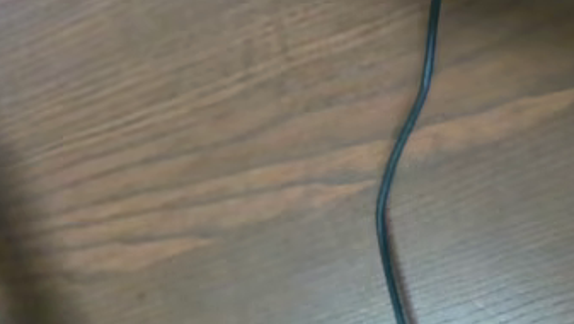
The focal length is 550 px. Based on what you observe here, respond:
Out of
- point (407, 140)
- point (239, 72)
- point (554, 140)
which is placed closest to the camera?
point (554, 140)

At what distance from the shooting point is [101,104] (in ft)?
1.22

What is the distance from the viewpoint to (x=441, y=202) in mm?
291

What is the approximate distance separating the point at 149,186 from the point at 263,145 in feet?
0.25

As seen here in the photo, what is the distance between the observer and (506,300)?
274 mm

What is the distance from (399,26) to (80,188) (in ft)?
0.72

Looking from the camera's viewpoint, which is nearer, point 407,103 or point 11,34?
point 407,103

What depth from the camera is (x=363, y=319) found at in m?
0.30

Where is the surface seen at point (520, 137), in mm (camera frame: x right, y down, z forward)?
(124, -14, 280)

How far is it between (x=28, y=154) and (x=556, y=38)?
0.33 m

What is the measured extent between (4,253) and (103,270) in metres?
0.07

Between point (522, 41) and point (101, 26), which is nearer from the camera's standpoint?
point (522, 41)

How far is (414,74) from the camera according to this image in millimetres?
303

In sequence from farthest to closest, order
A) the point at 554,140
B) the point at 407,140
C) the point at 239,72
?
the point at 239,72
the point at 407,140
the point at 554,140

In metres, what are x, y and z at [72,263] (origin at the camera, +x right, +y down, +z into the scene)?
(-0.131, 0.064, 0.368)

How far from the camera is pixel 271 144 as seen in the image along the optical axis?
32.9cm

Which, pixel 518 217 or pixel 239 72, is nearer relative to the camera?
pixel 518 217

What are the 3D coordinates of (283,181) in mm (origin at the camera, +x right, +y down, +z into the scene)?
(-1, 12, 324)

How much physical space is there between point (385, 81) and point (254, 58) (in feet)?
0.26

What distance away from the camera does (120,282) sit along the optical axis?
35.5 centimetres

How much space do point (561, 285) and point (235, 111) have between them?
208 mm

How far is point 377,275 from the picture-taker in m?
0.30

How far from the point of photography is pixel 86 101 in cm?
37.5
